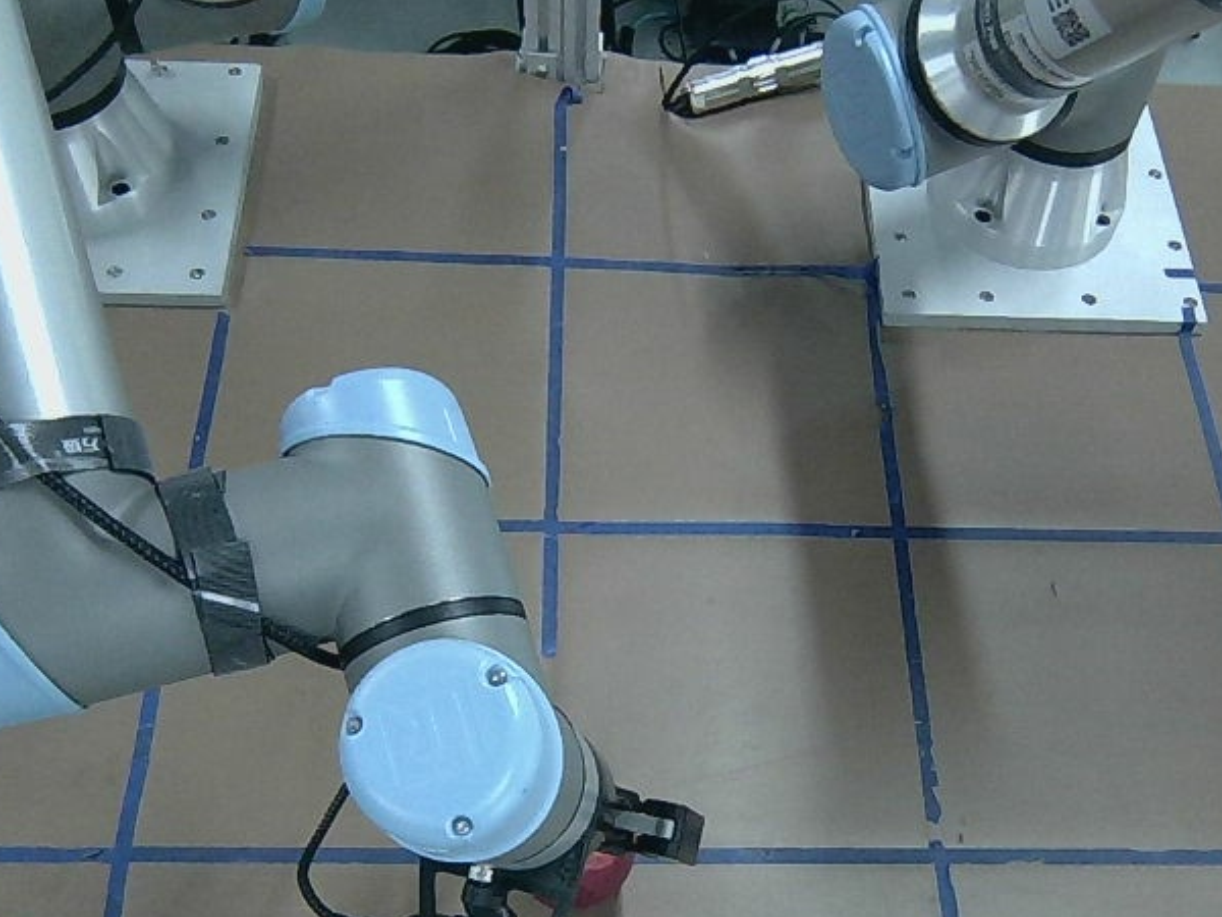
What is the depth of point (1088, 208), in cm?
106.9
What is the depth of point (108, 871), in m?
0.833
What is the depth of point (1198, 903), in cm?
86.0
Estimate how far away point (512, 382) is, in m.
1.031
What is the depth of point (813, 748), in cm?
89.8
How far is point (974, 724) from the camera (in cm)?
90.9
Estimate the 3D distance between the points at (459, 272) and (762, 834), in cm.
50.7
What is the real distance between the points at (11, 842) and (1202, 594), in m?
0.781
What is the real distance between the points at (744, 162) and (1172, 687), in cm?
53.9
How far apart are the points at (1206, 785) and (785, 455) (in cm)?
35.8
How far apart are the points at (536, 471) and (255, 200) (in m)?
0.342
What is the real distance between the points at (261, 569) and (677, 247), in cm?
65.8
